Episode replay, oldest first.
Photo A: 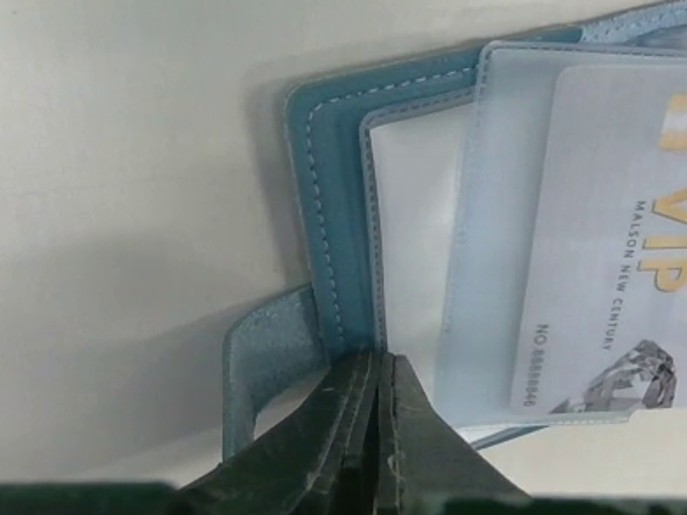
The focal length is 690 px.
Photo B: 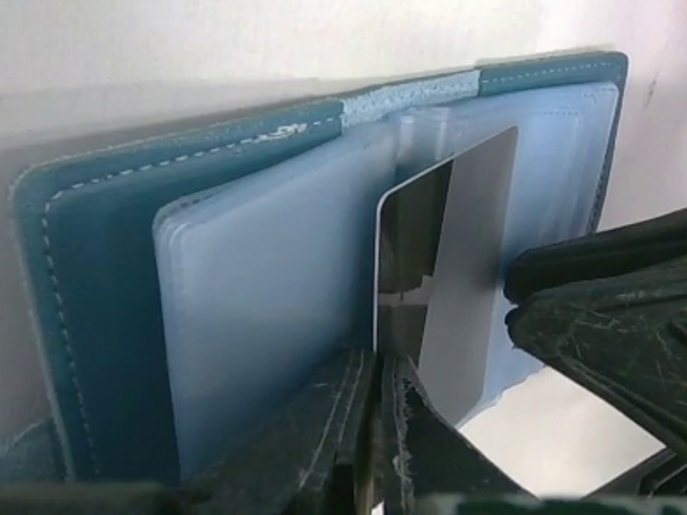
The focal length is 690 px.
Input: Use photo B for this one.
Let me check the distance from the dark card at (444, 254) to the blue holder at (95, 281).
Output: approximately 7.5 cm
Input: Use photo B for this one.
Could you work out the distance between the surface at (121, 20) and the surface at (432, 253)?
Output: approximately 7.4 cm
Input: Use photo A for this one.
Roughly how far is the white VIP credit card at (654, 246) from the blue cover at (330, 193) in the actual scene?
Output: approximately 6.9 cm
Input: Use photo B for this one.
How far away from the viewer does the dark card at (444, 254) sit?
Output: approximately 14.9 cm
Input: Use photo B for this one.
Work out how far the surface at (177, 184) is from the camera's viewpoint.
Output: approximately 10.7 cm
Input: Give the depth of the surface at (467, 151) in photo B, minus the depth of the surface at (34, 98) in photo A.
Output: 3.7 cm
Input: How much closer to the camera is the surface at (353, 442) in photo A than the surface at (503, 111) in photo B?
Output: 5.9 cm
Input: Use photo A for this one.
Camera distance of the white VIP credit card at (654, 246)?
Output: approximately 13.7 cm
